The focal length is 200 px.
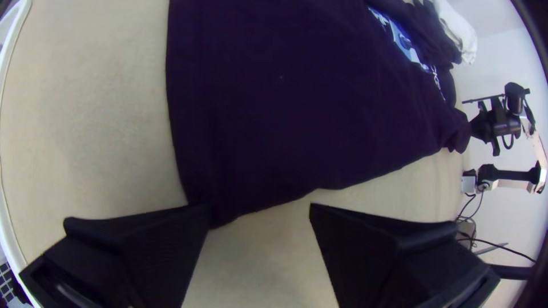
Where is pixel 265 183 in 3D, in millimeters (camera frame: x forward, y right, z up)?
(128, 4, -17)

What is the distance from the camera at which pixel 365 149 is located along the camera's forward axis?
0.525 ft

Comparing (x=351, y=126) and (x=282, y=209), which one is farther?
(x=351, y=126)

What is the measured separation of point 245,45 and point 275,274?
17.2 cm

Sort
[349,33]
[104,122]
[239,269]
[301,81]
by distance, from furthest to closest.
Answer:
[349,33], [301,81], [239,269], [104,122]

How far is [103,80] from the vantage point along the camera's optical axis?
0.09 meters

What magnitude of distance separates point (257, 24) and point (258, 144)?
98mm

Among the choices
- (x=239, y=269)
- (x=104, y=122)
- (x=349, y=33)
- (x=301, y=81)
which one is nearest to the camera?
(x=104, y=122)

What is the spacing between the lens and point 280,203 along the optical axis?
0.13 meters

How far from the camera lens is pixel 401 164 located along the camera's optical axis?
0.19 m

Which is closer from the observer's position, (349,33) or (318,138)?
(318,138)

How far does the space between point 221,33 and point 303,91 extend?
7.6 cm

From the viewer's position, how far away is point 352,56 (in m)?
0.16

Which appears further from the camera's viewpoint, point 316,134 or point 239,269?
point 316,134

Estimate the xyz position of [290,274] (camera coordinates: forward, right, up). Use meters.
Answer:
(0.135, 0.024, -0.092)

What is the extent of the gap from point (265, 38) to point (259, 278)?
181 millimetres

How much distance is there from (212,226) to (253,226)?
2.8 cm

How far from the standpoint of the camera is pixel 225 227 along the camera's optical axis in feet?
0.39

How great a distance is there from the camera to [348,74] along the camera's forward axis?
160 millimetres

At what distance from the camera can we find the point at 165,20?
10.8cm

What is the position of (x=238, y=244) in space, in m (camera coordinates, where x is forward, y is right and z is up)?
(0.122, -0.014, -0.058)

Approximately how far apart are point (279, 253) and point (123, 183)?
0.12m

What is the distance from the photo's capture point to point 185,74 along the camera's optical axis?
112mm
